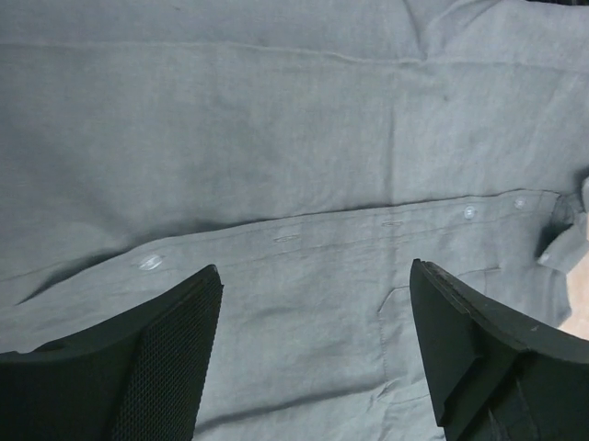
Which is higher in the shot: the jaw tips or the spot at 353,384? the jaw tips
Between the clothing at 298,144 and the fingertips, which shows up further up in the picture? the clothing at 298,144
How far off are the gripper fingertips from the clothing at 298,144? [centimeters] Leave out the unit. 14.0
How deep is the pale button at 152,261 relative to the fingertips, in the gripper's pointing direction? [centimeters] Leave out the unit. 4.9
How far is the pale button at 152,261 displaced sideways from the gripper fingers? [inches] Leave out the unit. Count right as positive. -3.9
